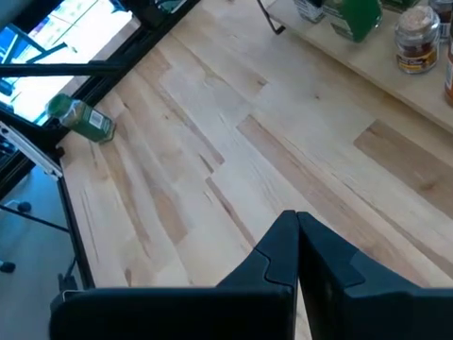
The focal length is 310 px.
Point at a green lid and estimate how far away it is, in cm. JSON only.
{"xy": [59, 104], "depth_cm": 52.0}
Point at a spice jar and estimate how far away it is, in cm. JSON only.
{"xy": [416, 28], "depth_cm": 27.8}
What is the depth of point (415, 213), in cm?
31.0
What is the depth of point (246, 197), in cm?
40.6
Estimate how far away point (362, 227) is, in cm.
32.7
